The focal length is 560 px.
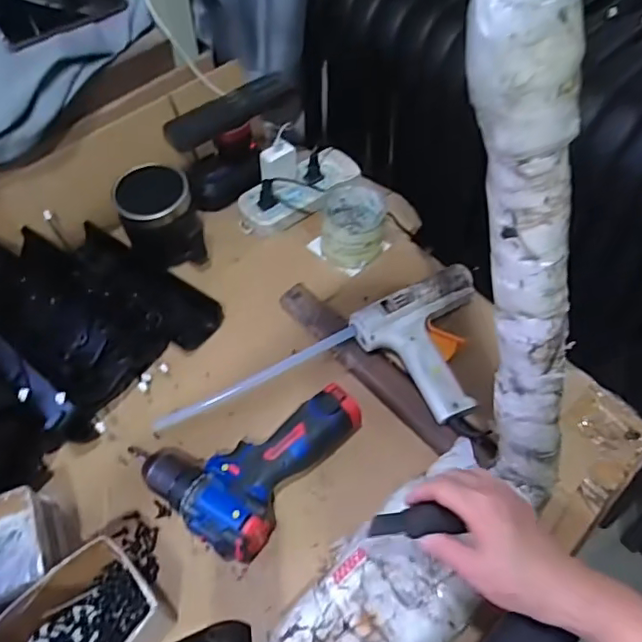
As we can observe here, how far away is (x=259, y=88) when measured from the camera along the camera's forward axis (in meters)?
0.805

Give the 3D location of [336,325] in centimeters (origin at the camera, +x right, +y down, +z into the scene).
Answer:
(1.9, 0.6, 69.4)

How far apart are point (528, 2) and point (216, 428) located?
0.501 metres

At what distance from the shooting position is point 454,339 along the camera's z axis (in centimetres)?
66.6

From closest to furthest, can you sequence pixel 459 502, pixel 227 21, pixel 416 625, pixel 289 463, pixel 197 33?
1. pixel 459 502
2. pixel 416 625
3. pixel 289 463
4. pixel 197 33
5. pixel 227 21

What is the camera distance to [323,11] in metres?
0.993

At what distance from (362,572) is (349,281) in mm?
366

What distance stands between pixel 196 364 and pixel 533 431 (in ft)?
1.282

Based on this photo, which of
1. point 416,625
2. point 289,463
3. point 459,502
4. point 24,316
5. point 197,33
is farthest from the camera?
point 197,33

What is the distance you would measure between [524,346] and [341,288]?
13.23 inches

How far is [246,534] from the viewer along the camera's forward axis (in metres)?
0.523

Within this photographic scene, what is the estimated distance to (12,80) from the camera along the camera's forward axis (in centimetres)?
65.5

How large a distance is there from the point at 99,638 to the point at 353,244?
50.7 centimetres

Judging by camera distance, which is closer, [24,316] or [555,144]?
[555,144]

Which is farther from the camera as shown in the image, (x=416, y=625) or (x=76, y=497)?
(x=76, y=497)

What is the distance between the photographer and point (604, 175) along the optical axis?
2.661 feet

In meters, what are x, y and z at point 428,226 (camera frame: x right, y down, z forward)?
(0.200, -0.176, 1.050)

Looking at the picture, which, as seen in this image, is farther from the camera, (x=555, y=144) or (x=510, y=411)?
(x=510, y=411)

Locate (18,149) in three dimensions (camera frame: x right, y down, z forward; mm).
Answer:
(-368, -209, 687)

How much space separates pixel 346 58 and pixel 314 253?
0.451 metres

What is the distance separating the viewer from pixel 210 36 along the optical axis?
83.0 centimetres

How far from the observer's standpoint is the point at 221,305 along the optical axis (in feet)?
2.384

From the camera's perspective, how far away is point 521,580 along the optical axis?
374mm
